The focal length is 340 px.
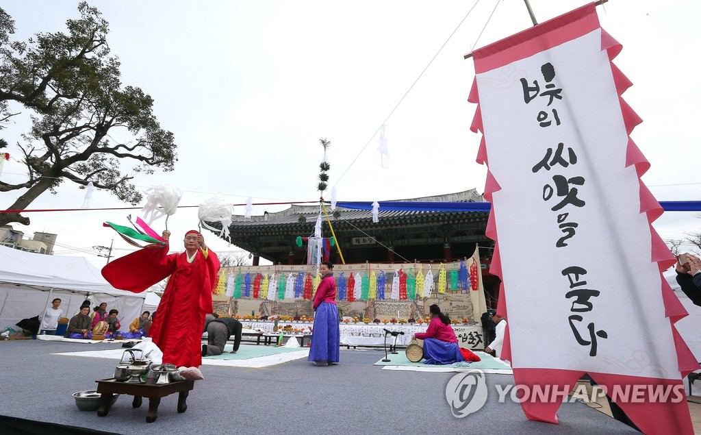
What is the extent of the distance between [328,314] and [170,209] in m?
2.86

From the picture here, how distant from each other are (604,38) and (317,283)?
30.9 ft

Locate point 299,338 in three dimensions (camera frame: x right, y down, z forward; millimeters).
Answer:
(-1359, 3210, 9016)

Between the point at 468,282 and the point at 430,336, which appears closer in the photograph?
the point at 430,336

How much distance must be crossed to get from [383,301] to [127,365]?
8.72 metres

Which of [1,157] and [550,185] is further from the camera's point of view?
[1,157]

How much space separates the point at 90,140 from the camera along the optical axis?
9422mm

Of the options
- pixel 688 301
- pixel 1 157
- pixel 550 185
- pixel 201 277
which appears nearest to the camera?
pixel 550 185

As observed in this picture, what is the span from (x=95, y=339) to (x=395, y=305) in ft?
25.1

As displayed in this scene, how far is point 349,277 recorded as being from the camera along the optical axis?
10.8 metres

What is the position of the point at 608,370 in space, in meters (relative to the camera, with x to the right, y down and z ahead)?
(1.47, 0.87, 1.94)

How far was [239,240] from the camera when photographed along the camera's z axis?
47.3 feet

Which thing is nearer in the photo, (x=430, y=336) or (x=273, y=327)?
(x=430, y=336)

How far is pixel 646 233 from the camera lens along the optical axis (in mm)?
1979

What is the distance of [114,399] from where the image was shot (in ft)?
6.76

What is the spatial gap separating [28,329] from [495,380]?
1023cm

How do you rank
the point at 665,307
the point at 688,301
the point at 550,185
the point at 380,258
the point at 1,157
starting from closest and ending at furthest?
1. the point at 665,307
2. the point at 550,185
3. the point at 688,301
4. the point at 1,157
5. the point at 380,258

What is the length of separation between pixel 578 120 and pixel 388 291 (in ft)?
27.8

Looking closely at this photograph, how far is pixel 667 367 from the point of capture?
5.96 feet

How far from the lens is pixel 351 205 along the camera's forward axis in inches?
249

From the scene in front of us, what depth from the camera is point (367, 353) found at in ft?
26.6

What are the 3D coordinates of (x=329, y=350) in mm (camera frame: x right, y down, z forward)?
(-301, 1915, 4879)

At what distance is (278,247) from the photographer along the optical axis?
14297mm
